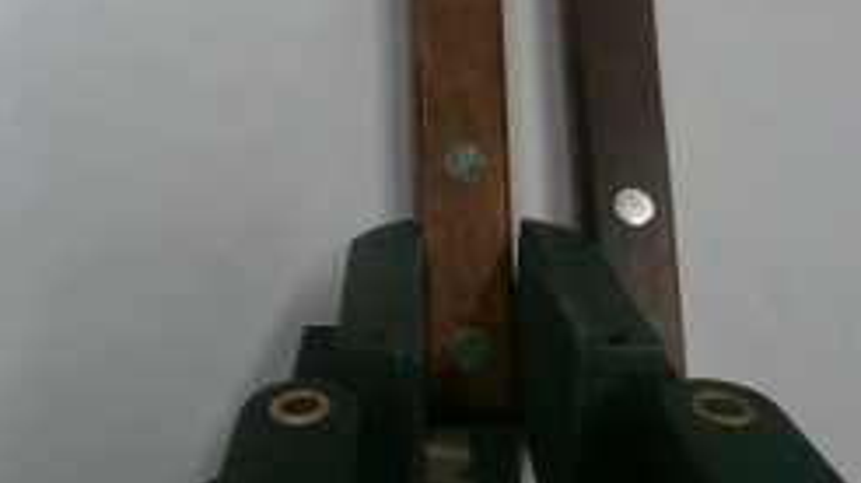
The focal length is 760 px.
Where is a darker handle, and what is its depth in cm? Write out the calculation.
Location: (610, 64)
Endpoints: (573, 140), (667, 132)
Size in pixels = sqrt((667 - 573)**2 + (140 - 132)**2) = 94 px
Actual size ~ 1.5 cm
Depth = focal length * actual size / size in pixels = 760 * 1.5 / 94 = 12.1 cm
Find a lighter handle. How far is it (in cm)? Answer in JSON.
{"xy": [460, 82], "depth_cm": 10.2}
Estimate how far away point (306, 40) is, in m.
0.132
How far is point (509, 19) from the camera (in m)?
0.137
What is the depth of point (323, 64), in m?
0.130
